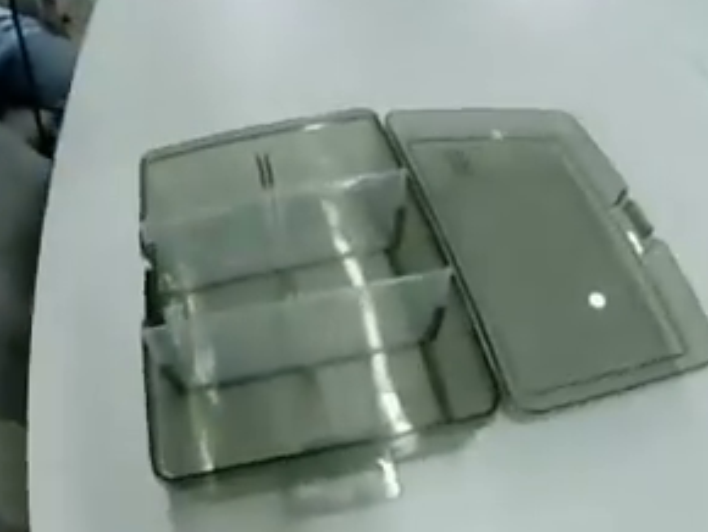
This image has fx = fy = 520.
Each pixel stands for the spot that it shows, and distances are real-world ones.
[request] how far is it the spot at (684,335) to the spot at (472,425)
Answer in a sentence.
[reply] Measured in 3D, the distance from the spot at (684,335) to the spot at (472,425) is 12.1 cm.
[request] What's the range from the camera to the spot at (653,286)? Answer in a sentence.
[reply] From the viewpoint of this photo, the spot at (653,286) is 21.5 cm away.
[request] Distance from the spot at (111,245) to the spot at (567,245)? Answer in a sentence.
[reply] The straight-line distance between the spot at (567,245) and the spot at (111,245) is 23.1 cm.
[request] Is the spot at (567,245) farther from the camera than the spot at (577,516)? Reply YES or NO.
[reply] YES
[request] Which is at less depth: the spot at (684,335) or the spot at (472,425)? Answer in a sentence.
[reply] Of the spot at (684,335) and the spot at (472,425), nearest the camera position is the spot at (472,425).
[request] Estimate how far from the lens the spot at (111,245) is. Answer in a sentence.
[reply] The spot at (111,245) lies at roughly 25.7 cm from the camera.
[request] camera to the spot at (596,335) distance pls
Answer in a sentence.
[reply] Relative to the camera, the spot at (596,335) sits at a depth of 19.8 cm.
